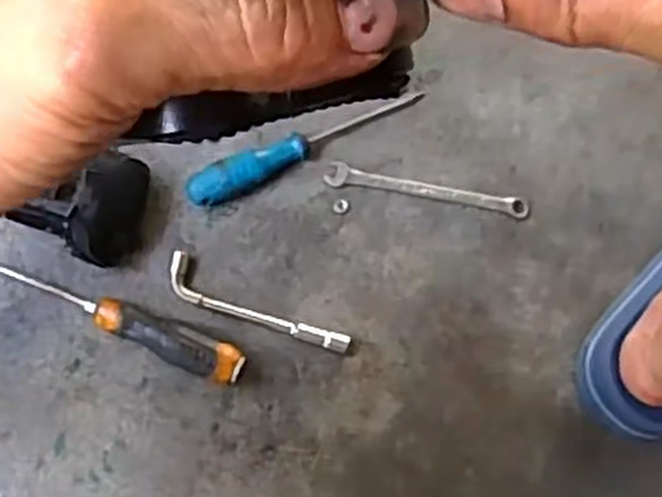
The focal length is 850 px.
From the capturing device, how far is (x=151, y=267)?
628 millimetres

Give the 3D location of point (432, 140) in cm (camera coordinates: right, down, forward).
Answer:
(7.7, -8.4, 66.9)

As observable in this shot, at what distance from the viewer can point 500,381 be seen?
640mm

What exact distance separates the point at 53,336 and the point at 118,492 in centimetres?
12.3

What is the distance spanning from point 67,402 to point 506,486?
32.5cm

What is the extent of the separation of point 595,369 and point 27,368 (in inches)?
16.30

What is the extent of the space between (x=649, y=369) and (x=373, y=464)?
0.199 meters

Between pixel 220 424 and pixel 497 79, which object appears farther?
pixel 497 79

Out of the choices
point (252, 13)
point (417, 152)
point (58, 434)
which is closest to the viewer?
point (252, 13)

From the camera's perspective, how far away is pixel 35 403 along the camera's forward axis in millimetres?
599

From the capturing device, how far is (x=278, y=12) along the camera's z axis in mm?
159

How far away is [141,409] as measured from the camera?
0.604 metres

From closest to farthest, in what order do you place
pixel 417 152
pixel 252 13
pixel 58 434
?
1. pixel 252 13
2. pixel 58 434
3. pixel 417 152

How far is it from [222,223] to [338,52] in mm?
477

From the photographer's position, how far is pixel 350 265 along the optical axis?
0.646 m

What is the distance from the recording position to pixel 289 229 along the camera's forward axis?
646 millimetres

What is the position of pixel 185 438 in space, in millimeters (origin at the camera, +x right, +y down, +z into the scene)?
(-106, 137, 603)

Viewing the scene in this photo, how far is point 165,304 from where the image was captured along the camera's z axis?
0.627 meters

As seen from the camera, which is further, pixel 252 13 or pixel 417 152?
pixel 417 152

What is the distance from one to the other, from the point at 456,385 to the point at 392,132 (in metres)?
0.197

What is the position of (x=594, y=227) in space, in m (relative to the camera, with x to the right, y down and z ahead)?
(0.199, -0.016, 0.673)

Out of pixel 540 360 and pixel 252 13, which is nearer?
pixel 252 13

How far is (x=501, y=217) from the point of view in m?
0.662
